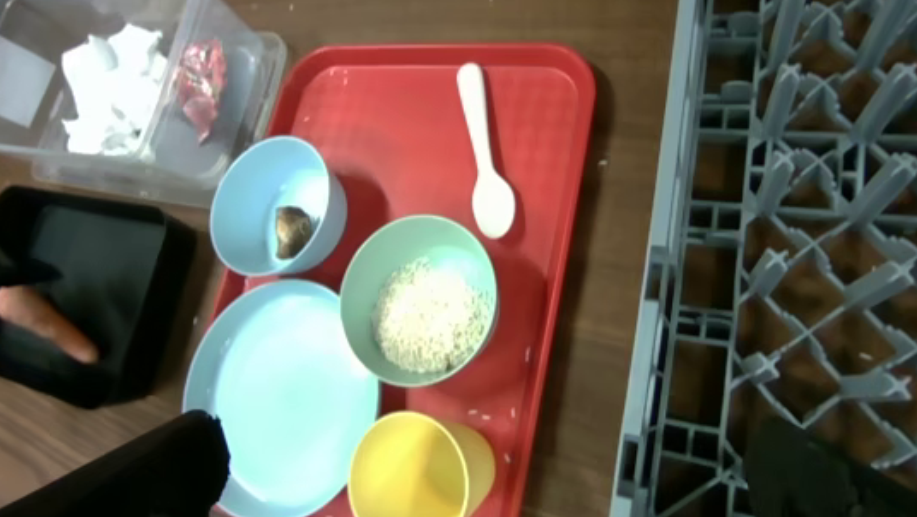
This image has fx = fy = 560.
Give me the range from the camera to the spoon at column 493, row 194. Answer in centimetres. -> Close to 42.5 cm.
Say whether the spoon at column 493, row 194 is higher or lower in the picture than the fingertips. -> The spoon at column 493, row 194 is higher in the picture.
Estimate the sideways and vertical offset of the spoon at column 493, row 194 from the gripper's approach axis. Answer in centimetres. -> Shift 0.7 cm right and 7.6 cm down.
